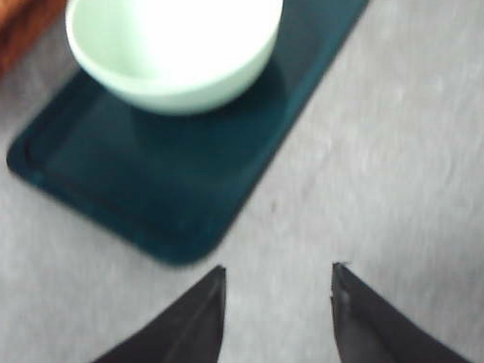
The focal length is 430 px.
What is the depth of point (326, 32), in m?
0.324
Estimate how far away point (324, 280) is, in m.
0.249
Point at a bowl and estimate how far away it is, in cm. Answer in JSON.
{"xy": [172, 26], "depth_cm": 31.9}
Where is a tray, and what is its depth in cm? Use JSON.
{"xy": [166, 181], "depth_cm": 27.9}
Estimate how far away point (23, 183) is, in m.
0.289
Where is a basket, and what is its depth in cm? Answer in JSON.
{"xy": [27, 0], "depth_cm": 29.6}
